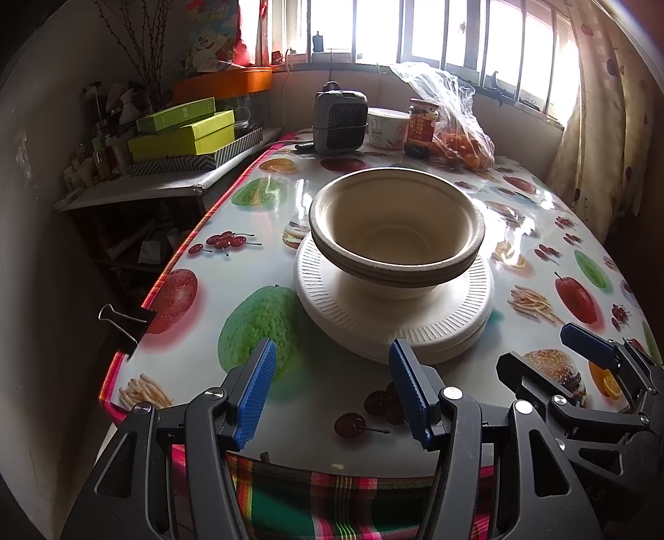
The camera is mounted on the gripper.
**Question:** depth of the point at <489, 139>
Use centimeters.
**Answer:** approximately 49.9 cm

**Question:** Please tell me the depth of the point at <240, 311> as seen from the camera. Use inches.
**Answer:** approximately 8.0 in

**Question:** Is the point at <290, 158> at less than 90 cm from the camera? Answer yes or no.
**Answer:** yes

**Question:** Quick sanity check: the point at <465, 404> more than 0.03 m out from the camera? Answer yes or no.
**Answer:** yes

